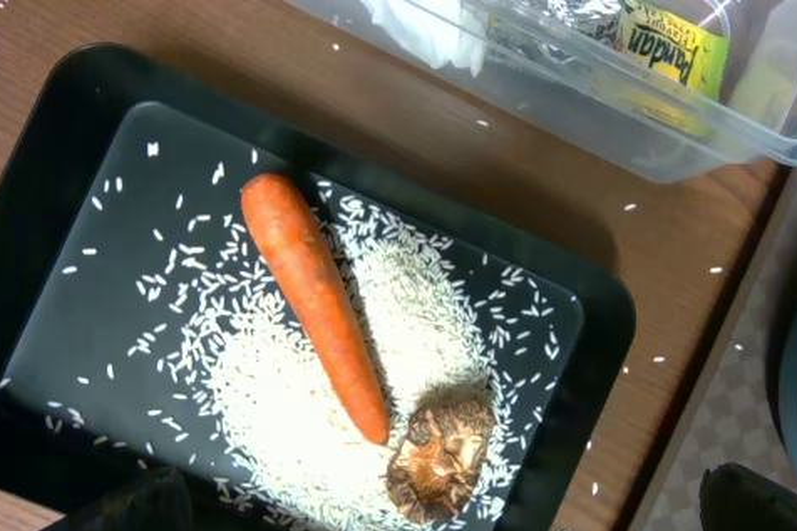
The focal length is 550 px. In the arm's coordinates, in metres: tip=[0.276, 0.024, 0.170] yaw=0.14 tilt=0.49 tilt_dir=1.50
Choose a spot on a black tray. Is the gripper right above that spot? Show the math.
Black tray: pixel (32, 310)
Going straight down, the gripper lands at: (405, 376)
Offset right in the picture ≈ -0.177 m
Offset up in the picture ≈ 0.031 m
Picture right, in the arm's axes = (cos(yaw), sin(yaw)) = (cos(0.14), sin(0.14)) = (0.990, 0.140)
Picture up, in the arm's axes = (-sin(yaw), cos(yaw)) = (-0.140, 0.990)
Move = offset right · picture right + offset up · picture up = -0.177 · (0.990, 0.140) + 0.031 · (-0.140, 0.990) = (-0.180, 0.006) m
Goal = tip + move = (0.276, 0.024) + (-0.180, 0.006) = (0.096, 0.030) m
Distance to move = √((-0.180)² + 0.006²) = 0.180 m
Lined up (within 0.02 m)? 0.180 ≥ 0.02, so no
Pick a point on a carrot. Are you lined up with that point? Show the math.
Carrot: pixel (282, 225)
Going straight down, the gripper lands at: (405, 376)
Offset right in the picture ≈ -0.056 m
Offset up in the picture ≈ 0.070 m
Picture right, in the arm's axes = (cos(yaw), sin(yaw)) = (cos(0.14), sin(0.14)) = (0.990, 0.140)
Picture up, in the arm's axes = (-sin(yaw), cos(yaw)) = (-0.140, 0.990)
Move = offset right · picture right + offset up · picture up = -0.056 · (0.990, 0.140) + 0.070 · (-0.140, 0.990) = (-0.065, 0.061) m
Goal = tip + move = (0.276, 0.024) + (-0.065, 0.061) = (0.211, 0.085) m
Distance to move = √((-0.065)² + 0.061²) = 0.089 m
Lined up (within 0.02 m)? 0.089 ≥ 0.02, so no
